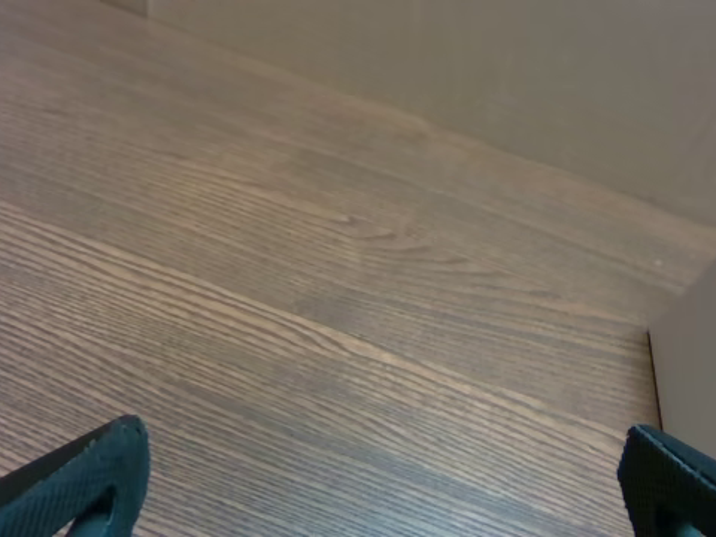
Q: Tell me the distance from the camera to point (572, 48).
A. 50.1 centimeters
B. 23.9 centimeters
A: A
Q: Depth to point (51, 143), please.
A. 38.6 centimeters
B. 55.7 centimeters
A: A
Q: How much more distant from the viewpoint is point (382, 345) than point (112, 415)?
A. 2.1 centimeters
B. 7.0 centimeters
C. 3.8 centimeters
A: B
Q: Quick one: depth of point (440, 299)?
A. 144.2 centimeters
B. 17.6 centimeters
C. 71.6 centimeters
D. 35.5 centimeters
A: D
